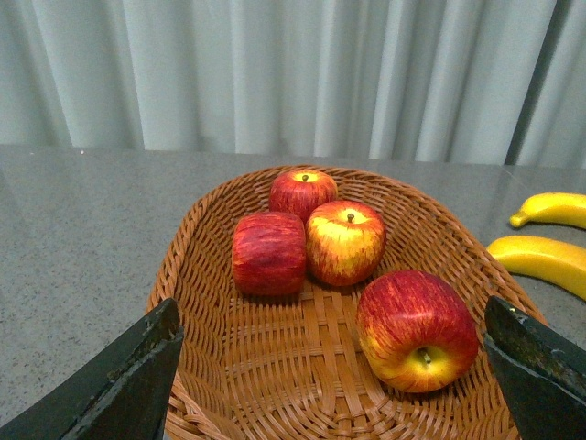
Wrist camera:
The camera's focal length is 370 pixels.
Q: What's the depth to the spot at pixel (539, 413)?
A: Roughly 8.0 centimeters.
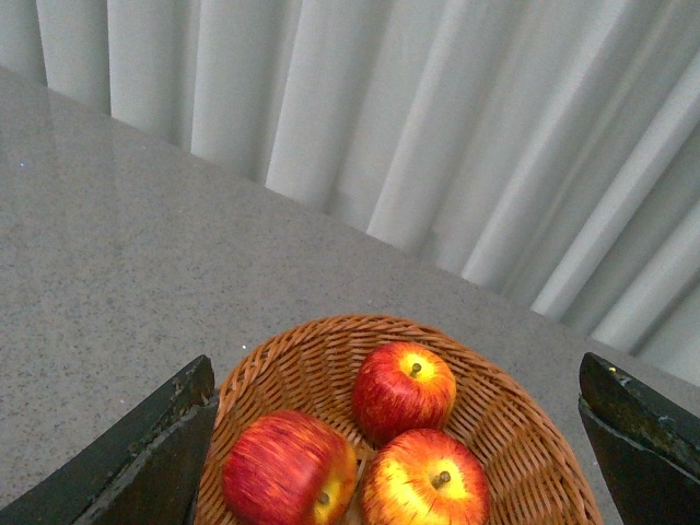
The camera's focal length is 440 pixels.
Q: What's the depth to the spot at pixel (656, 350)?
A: Roughly 55.6 centimeters.
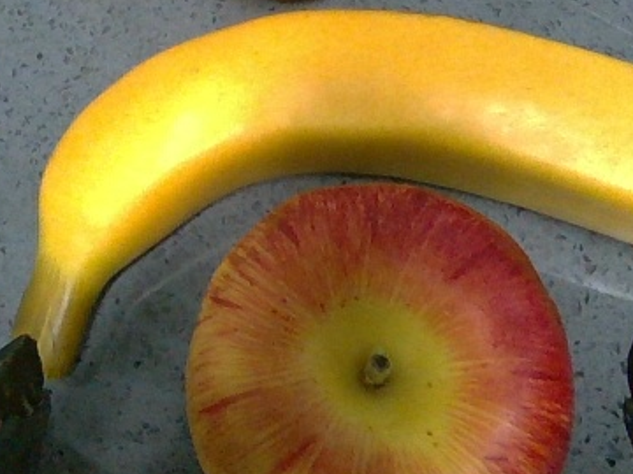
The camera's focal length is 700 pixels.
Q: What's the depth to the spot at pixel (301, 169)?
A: Roughly 17.9 centimeters.
